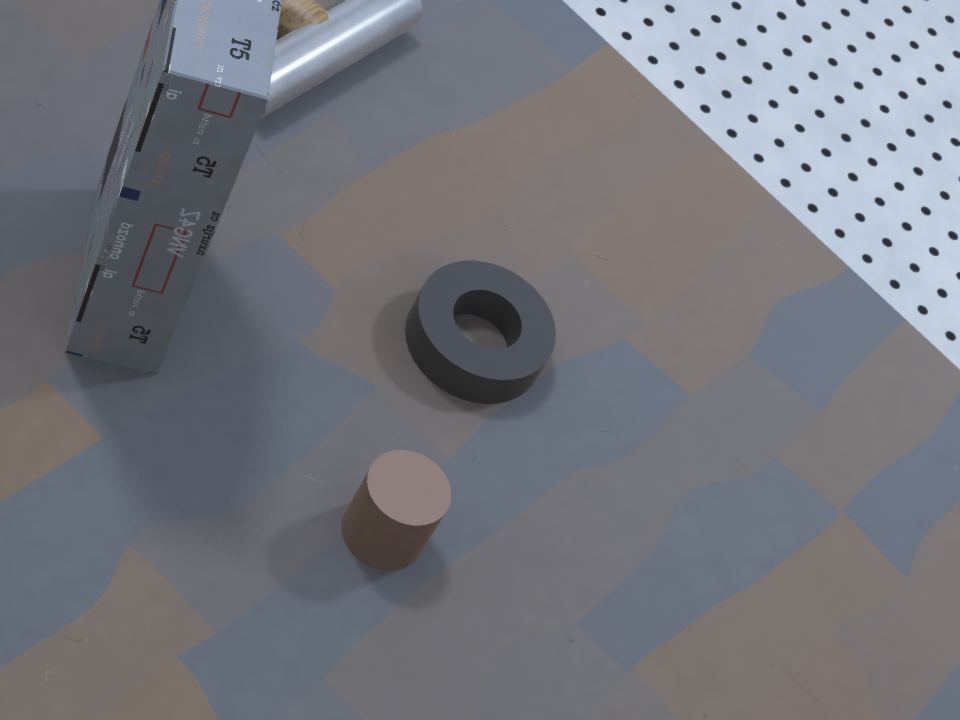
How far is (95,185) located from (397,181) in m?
0.143

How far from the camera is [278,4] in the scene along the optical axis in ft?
2.890

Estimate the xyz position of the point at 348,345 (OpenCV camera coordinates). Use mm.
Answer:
(-57, -6, 1031)

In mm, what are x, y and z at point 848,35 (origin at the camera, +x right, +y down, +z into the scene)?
(359, -316, 2312)

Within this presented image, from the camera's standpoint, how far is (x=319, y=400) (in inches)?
39.73

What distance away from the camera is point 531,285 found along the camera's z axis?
1.061 m

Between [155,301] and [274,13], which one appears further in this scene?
[155,301]

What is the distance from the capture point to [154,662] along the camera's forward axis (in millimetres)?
911

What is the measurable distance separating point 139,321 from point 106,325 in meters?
0.014

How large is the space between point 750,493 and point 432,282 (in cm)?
17.1

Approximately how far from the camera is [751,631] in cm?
101.6

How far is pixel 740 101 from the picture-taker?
2.205 m

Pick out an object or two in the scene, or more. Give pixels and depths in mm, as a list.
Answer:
- box [170,174]: 888 mm
- cylinder [395,510]: 944 mm

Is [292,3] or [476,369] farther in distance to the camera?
[292,3]

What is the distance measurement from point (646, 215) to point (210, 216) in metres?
0.295

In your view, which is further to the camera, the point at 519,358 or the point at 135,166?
the point at 519,358

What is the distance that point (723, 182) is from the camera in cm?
116.8

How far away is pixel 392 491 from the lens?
949 millimetres
